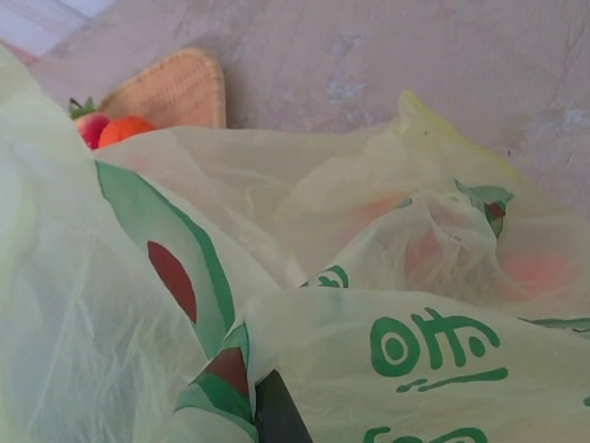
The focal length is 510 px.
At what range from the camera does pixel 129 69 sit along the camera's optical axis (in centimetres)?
54.2

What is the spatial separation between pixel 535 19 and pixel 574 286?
0.16 meters

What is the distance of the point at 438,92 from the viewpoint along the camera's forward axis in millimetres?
335

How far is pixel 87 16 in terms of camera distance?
1.999 ft

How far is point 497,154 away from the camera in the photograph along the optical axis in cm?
30.4

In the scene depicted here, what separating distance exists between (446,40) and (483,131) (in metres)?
0.07

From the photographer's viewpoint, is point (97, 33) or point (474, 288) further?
point (97, 33)

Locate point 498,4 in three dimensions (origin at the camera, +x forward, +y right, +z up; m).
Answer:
(0.324, 0.125, 0.134)

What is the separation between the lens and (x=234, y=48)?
45.3 centimetres

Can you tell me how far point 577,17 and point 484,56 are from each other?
50mm

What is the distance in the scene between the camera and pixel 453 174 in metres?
0.29

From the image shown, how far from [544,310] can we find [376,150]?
0.13 metres

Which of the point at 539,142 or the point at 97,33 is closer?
the point at 539,142

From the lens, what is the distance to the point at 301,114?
1.295 ft

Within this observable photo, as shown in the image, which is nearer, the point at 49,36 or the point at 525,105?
the point at 525,105

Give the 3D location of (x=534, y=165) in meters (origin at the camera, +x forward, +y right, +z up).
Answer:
(0.294, 0.133, 0.031)

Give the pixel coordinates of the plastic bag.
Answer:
(419,369)

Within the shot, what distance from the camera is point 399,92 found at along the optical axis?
0.35 m
